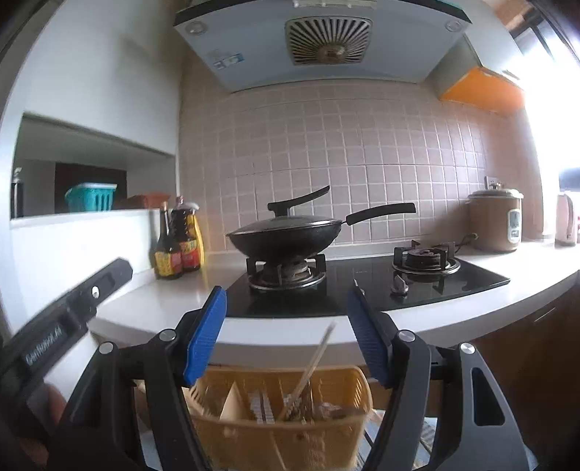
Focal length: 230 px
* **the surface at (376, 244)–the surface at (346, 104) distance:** 582 millimetres.
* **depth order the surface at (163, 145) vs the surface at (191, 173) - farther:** The surface at (191, 173).
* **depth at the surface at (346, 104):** 795 millimetres.
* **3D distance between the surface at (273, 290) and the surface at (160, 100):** 875 millimetres.
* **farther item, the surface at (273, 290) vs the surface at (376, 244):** The surface at (376, 244).
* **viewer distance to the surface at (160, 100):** 698 millimetres.
